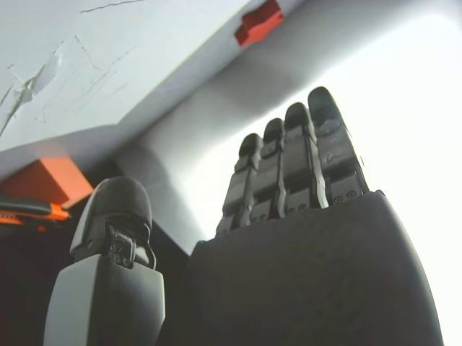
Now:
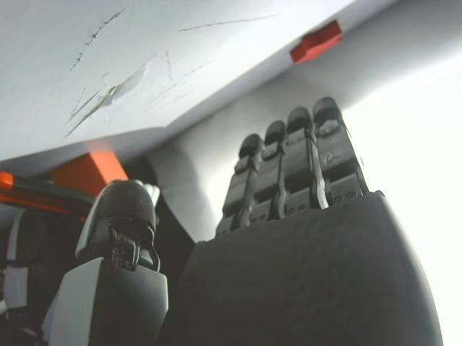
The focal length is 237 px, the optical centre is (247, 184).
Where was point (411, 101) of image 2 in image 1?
[364, 75]
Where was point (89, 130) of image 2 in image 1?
[22, 131]
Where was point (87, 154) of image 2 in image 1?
[37, 161]
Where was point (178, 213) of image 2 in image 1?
[155, 215]
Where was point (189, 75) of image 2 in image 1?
[117, 63]
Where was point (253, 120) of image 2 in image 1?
[215, 110]
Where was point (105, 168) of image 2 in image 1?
[62, 175]
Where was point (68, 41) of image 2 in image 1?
out of view
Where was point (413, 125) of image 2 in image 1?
[369, 98]
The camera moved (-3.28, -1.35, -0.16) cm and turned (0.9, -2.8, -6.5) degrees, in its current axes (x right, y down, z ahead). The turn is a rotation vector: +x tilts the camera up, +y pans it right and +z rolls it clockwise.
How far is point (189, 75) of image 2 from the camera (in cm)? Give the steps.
Same point in image 1: (117, 63)
Lens distortion: small
With the camera's turn undone = (117, 63) rotated by (-0.9, 2.8, 6.5) degrees = (146, 58)
Disparity in x = 146 − 189 = -43 px
Pixels from centre = 146 − 247 = -101 px
Depth = (focal length × move right − pixels from centre × move ahead) / disparity = (237 × (-3.28) − (-101) × (-0.16)) / (-43) = (-777.36 − 16.16) / (-43) = -793.52 / (-43) = 18.5 cm
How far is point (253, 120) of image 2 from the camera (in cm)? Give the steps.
Same point in image 1: (215, 110)
Lens distortion: small
With the camera's turn undone = (215, 110) rotated by (-0.9, 2.8, 6.5) degrees = (235, 112)
Disparity in x = 235 − 253 = -18 px
Pixels from centre = 235 − 247 = -12 px
Depth = (focal length × move right − pixels from centre × move ahead) / disparity = (237 × (-3.28) − (-12) × (-0.16)) / (-18) = (-777.36 − 1.92) / (-18) = -779.28 / (-18) = 43.3 cm
